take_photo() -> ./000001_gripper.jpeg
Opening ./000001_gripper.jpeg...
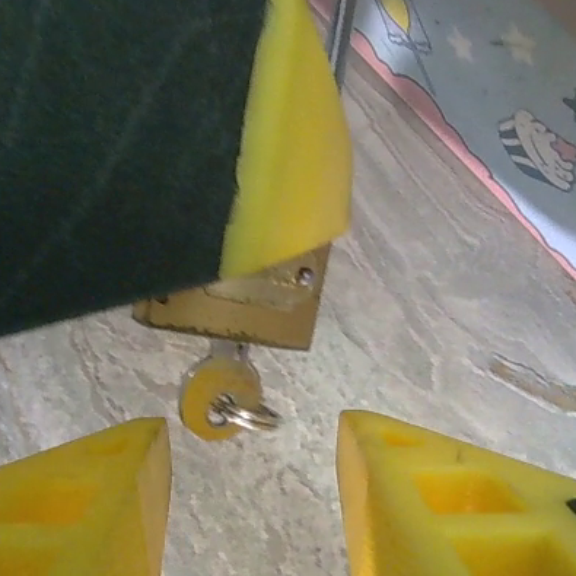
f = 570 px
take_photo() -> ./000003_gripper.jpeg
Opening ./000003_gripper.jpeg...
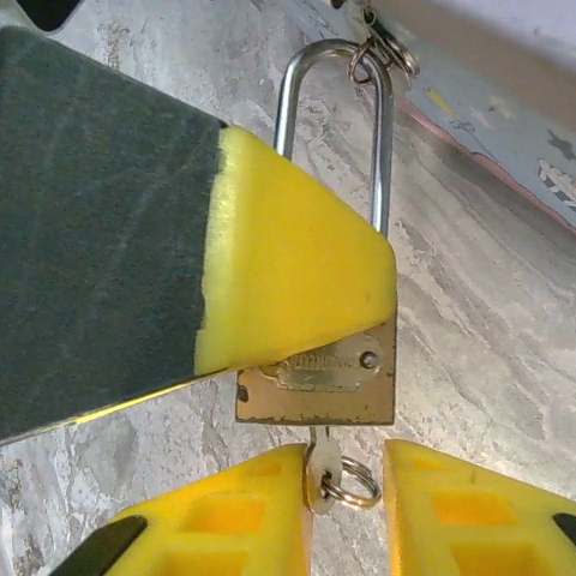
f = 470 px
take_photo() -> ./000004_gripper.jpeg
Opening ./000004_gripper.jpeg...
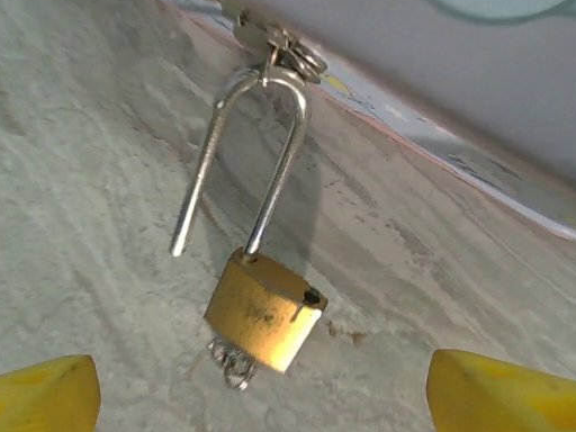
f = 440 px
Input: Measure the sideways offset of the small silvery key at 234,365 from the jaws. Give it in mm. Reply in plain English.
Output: Just about 9 mm to the left.
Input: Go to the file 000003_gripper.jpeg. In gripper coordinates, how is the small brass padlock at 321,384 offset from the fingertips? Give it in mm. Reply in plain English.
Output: Shift 6 mm to the left, 20 mm up and 0 mm forward.
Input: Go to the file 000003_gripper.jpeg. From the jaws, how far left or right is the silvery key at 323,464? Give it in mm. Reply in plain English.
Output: It comes to 5 mm to the left.
